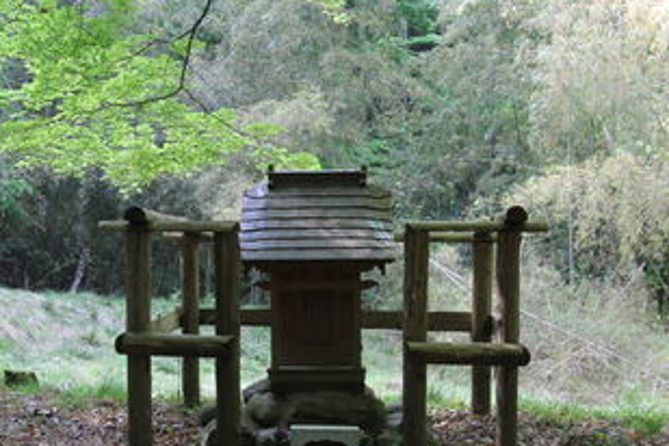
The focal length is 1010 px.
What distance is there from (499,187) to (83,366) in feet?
26.9

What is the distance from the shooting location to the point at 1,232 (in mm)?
18416

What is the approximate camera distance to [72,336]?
48.9 ft

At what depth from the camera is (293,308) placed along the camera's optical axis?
652 centimetres

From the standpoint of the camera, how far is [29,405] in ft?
25.0

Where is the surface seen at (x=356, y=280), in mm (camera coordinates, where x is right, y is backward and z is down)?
(137, -6462, 368)

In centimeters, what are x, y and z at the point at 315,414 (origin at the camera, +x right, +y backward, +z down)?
(-12, -633, 121)

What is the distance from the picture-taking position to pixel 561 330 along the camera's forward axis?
1483 centimetres

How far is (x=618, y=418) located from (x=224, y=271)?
3524 mm

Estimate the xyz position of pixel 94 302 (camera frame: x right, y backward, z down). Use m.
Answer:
(-4.17, -17.42, 1.37)

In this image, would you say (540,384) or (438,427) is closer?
(438,427)

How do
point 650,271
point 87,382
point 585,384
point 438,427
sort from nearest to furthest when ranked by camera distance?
point 438,427
point 87,382
point 585,384
point 650,271

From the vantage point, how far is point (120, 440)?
22.0ft

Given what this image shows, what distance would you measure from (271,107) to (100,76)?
8.72 metres

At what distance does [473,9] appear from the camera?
17.9 meters

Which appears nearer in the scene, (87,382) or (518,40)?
(87,382)

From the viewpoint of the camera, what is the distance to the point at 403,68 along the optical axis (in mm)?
18324

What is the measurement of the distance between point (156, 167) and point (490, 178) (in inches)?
415

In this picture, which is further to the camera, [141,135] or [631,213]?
[631,213]

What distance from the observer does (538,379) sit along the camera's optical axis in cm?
1440

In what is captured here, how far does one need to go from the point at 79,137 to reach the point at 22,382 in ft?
7.49

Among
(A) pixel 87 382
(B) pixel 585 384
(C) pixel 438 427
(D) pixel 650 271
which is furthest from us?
(D) pixel 650 271

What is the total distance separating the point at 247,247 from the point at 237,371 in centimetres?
81
